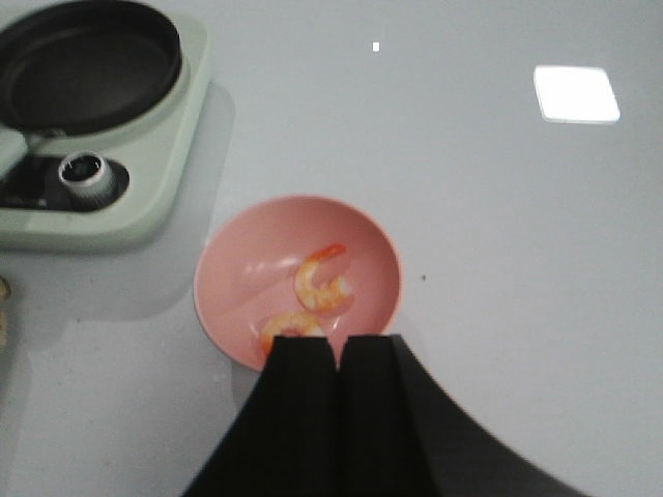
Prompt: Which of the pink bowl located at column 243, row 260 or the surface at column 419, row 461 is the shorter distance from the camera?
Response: Of the surface at column 419, row 461 and the pink bowl located at column 243, row 260, the one nearer the lens is the surface at column 419, row 461.

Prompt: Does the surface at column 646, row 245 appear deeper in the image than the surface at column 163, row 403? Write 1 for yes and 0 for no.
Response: 1

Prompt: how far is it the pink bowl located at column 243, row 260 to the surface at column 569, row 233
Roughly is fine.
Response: The vector from the pink bowl located at column 243, row 260 to the surface at column 569, row 233 has a length of 0.26 m.

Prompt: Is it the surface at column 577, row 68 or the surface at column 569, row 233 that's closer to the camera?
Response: Checking the surface at column 577, row 68 against the surface at column 569, row 233, the one with less depth is the surface at column 569, row 233.

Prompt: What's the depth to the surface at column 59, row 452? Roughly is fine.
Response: From the lens, the surface at column 59, row 452 is about 0.33 m away.

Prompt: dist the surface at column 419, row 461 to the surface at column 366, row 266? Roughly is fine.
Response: From the surface at column 419, row 461 to the surface at column 366, row 266 it is 0.29 m.

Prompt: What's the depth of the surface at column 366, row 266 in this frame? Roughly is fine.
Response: From where the picture was taken, the surface at column 366, row 266 is about 0.37 m away.

